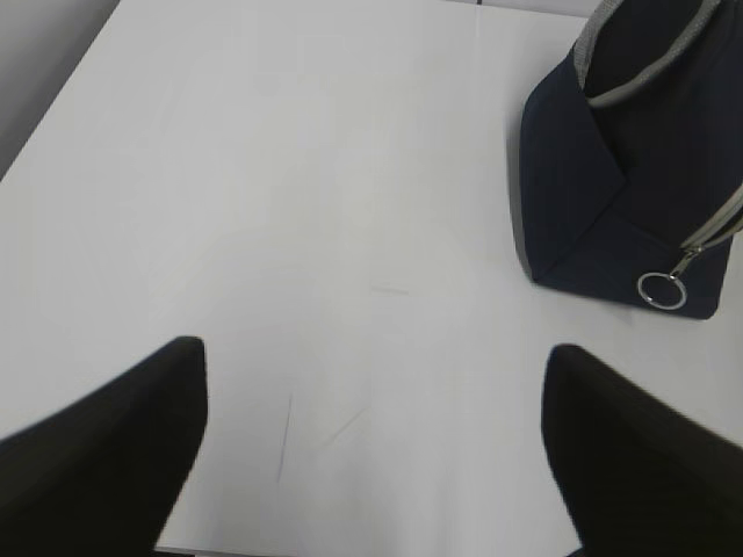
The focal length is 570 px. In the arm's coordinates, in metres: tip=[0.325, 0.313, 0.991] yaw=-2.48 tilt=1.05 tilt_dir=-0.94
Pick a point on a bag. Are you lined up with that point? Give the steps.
Bag: pixel (634, 164)
Where the gripper would land if lowered vertically: below the picture
Error right in the picture ≈ 0.153 m
Error up in the picture ≈ 0.200 m
Picture right, in the arm's axes = (cos(yaw), sin(yaw)) = (cos(-2.48), sin(-2.48)) = (-0.789, -0.614)
Picture up, in the arm's axes = (-sin(yaw), cos(yaw)) = (0.614, -0.789)
Move = error right × picture right + error up × picture up = 0.153 × (-0.789, -0.614) + 0.200 × (0.614, -0.789) = (0.002, -0.252) m
New position = tip + move = (0.325, 0.313) + (0.002, -0.252) = (0.327, 0.061) m
Distance to move = √(0.002² + (-0.252)²) = 0.252 m
Lined up (within 0.02 m)? 0.252 ≥ 0.02, so no
